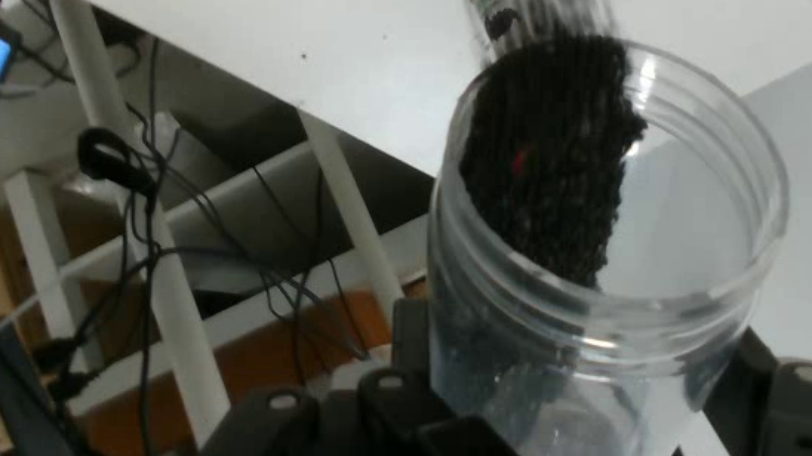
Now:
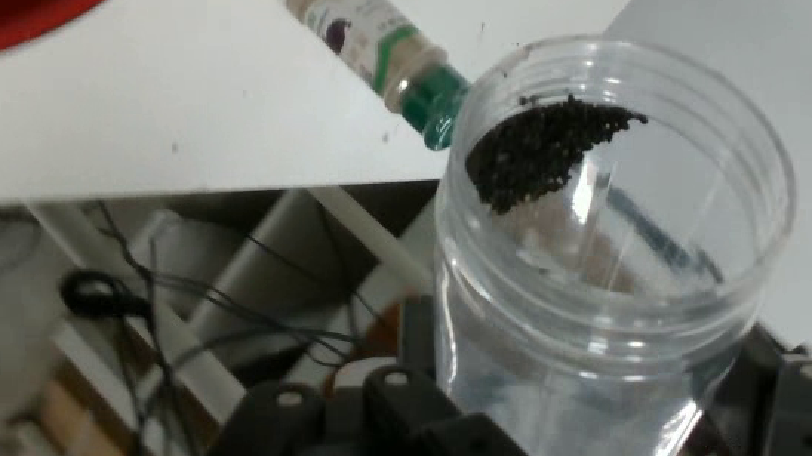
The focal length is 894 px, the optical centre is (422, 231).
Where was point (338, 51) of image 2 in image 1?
[495, 37]
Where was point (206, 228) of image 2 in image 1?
[197, 145]
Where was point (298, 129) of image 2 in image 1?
[400, 91]
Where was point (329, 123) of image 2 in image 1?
[425, 98]
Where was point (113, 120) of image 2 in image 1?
[275, 6]
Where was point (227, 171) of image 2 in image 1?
[325, 99]
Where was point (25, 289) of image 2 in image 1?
[5, 126]
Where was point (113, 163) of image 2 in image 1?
[250, 45]
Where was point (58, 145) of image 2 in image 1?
[222, 6]
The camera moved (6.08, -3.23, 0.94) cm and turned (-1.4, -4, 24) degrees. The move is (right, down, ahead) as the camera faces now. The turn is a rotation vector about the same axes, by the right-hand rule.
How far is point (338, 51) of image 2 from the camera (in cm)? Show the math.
Same point in image 1: (495, 37)
Lens distortion: small
With the camera's turn undone = (495, 37) rotated by (1.4, 4, -24) degrees = (466, -12)
Disparity in x = 466 - 338 = 128 px
Pixels from centre = 466 - 422 = 44 px
Depth = (focal length * move right - pixels from centre * move ahead) / disparity = (894 * 6.08 - 44 * 0.94) / 128 = (5435.52 - 41.36) / 128 = 5394.16 / 128 = 42.1 cm
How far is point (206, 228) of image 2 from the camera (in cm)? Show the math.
Same point in image 1: (197, 145)
Lens distortion: small
With the camera's turn undone = (197, 145) rotated by (1.4, 4, -24) degrees = (241, 210)
Disparity in x = 241 - 206 = 35 px
Pixels from centre = 241 - 422 = -181 px
Depth = (focal length * move right - pixels from centre * move ahead) / disparity = (894 * 6.08 - (-181) * 0.94) / 35 = (5435.52 - (-170.14)) / 35 = 5605.66 / 35 = 160.2 cm
